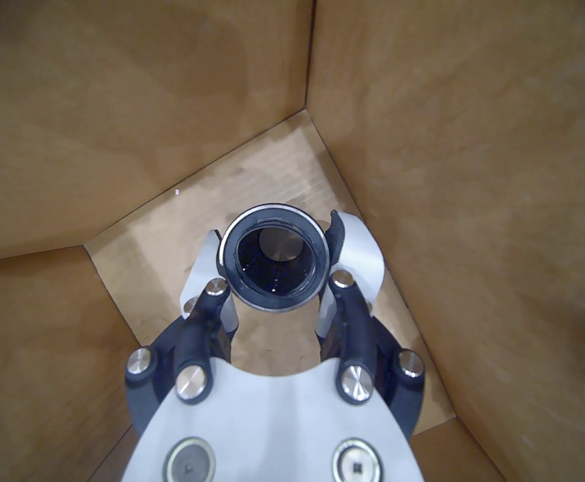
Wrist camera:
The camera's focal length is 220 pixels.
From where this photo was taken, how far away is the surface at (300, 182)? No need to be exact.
Roughly 6 inches.
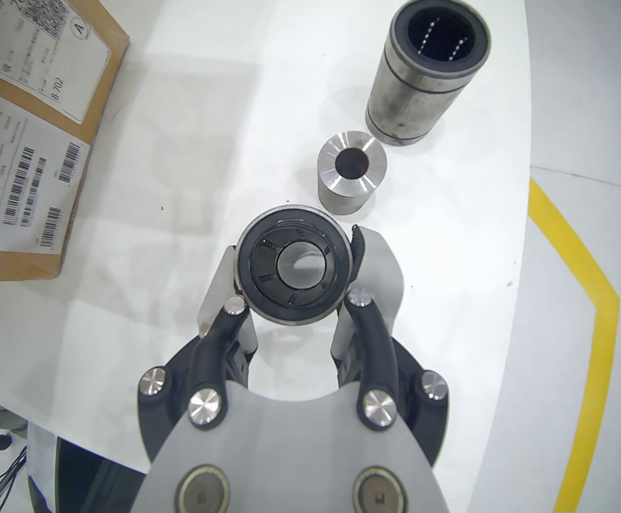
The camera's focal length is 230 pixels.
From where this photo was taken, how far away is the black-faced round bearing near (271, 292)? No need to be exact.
Roughly 4 inches.
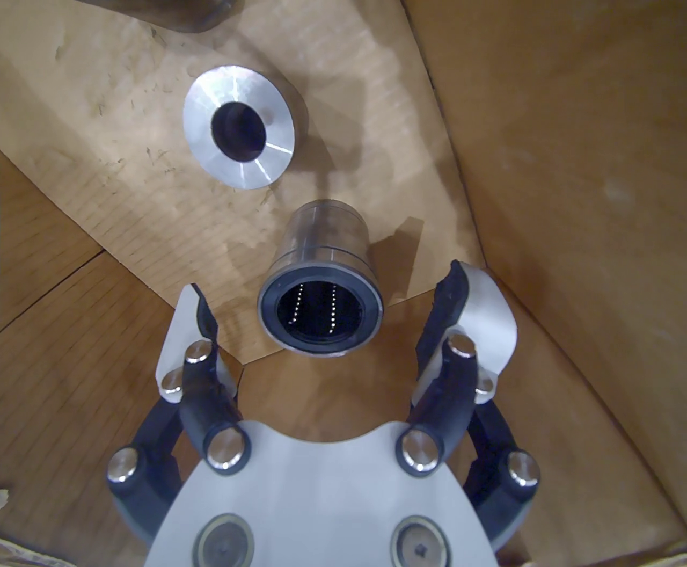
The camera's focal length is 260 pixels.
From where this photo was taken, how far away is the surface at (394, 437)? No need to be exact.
Roughly 2 inches.
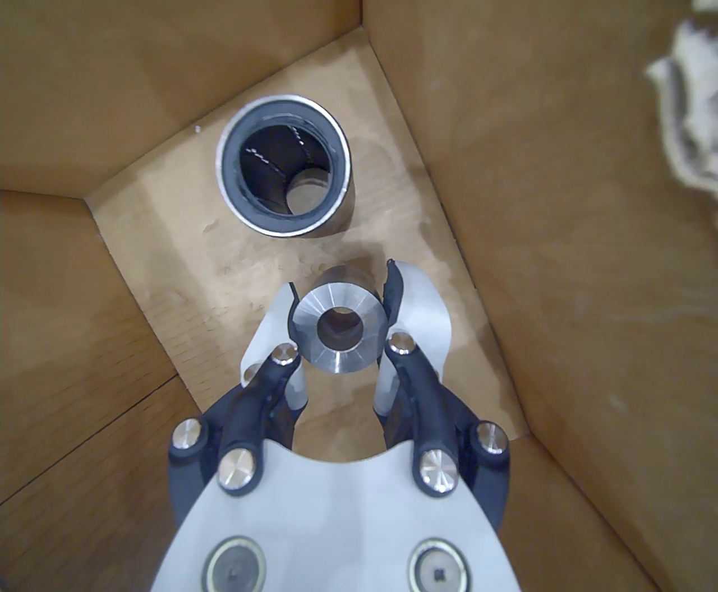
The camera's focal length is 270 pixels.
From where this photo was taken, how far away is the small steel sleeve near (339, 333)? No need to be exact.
Roughly 5 inches.
